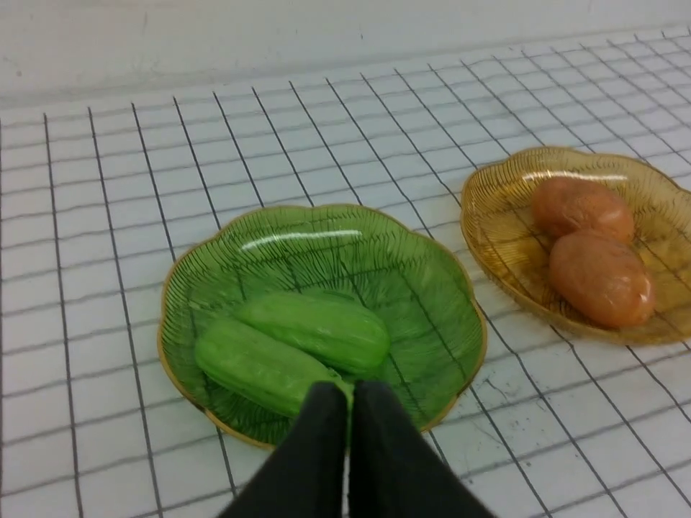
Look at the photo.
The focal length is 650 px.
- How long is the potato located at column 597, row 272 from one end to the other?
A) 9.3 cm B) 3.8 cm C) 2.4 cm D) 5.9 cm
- A) 9.3 cm
